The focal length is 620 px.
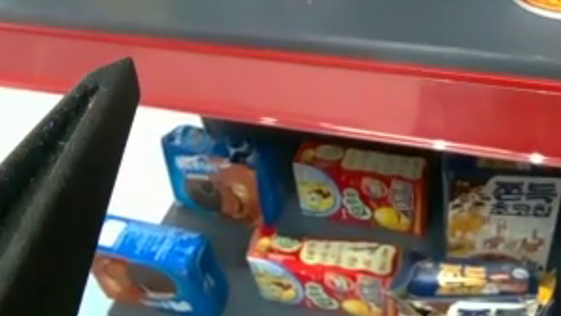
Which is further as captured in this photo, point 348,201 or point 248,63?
point 348,201

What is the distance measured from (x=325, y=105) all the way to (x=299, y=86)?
0.057 ft

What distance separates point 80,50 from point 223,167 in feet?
1.157

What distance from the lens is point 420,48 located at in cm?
30.5

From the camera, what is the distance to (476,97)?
297mm

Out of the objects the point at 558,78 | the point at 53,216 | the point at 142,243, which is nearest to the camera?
the point at 53,216

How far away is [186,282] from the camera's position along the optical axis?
2.136 ft

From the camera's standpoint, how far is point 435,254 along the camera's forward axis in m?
0.689

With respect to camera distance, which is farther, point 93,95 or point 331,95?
point 331,95

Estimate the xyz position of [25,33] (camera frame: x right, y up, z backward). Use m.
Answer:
(-0.148, 0.074, -0.376)

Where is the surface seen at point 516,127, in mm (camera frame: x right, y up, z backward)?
(114, 15, -296)

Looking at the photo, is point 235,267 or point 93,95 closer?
point 93,95

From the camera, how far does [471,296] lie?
19.17 inches

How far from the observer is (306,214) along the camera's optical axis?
751 millimetres

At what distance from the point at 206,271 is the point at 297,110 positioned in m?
0.367

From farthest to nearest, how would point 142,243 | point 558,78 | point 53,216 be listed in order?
point 142,243, point 558,78, point 53,216

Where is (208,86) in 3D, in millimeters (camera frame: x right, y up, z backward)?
(-39, 41, -354)

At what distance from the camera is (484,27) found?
31.0cm

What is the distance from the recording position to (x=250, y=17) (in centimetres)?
34.7

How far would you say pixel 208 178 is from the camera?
743 mm

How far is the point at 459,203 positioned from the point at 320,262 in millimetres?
146

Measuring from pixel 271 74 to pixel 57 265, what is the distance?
9.77 inches
